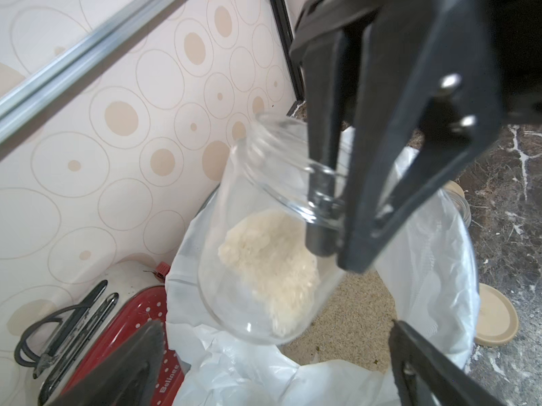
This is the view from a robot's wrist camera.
Input: Is the point at (190, 168) more remote from the camera than the point at (97, 136)? (Y/N)
Output: Y.
Input: Q: distance between the point at (97, 136) and the point at (24, 52)? Write numbers in words.
Output: Thirteen centimetres.
Input: I want to know how far the point at (162, 118) is from the camera. Write numbers in words.
Output: Fifty centimetres.
Input: Of the point at (520, 147) and the point at (197, 329), is the latter farther from the camera? (Y/N)
Output: N.
Input: Looking at this photo, what's the depth of the point at (370, 348)? Write numbers in words.
Output: Thirty-three centimetres.
